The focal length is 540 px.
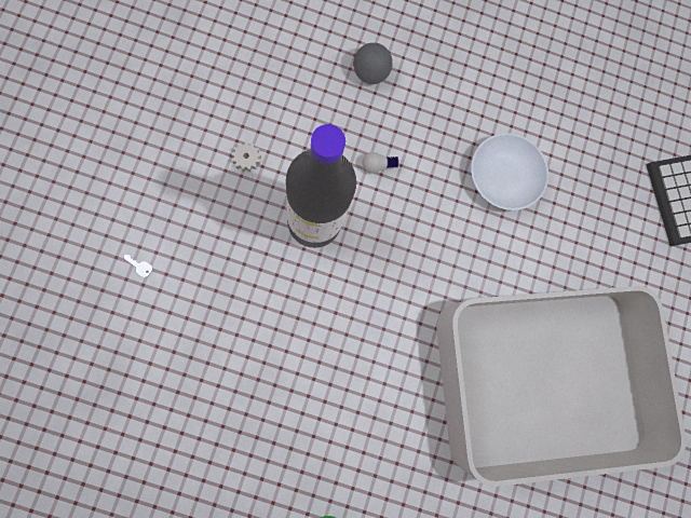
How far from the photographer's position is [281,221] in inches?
29.63

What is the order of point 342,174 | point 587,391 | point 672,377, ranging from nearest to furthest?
point 342,174 → point 672,377 → point 587,391

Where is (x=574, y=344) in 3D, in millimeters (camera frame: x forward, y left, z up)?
(762, -325, -122)

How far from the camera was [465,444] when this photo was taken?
2.142 feet

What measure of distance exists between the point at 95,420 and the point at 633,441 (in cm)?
72.3

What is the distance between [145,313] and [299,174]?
32.2cm

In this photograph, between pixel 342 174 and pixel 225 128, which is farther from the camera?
pixel 225 128

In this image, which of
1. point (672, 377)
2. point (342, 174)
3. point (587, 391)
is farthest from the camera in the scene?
point (587, 391)

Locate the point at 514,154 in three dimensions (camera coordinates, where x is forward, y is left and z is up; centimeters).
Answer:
(79.6, -25.0, 15.4)

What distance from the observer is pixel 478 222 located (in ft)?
2.561

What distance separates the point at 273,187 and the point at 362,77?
0.202 meters

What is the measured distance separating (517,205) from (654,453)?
14.74 inches

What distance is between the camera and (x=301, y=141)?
0.775 meters

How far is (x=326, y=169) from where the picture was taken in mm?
493

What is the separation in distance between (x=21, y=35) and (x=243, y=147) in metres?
0.355

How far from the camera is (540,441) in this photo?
735 mm

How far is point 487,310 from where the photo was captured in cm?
75.8

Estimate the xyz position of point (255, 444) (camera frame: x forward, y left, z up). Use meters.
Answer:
(0.701, 0.118, -0.242)

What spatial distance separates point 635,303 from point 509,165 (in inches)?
10.30

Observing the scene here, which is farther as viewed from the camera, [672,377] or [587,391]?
[587,391]

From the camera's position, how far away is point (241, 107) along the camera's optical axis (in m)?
0.774

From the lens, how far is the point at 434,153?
0.791 metres
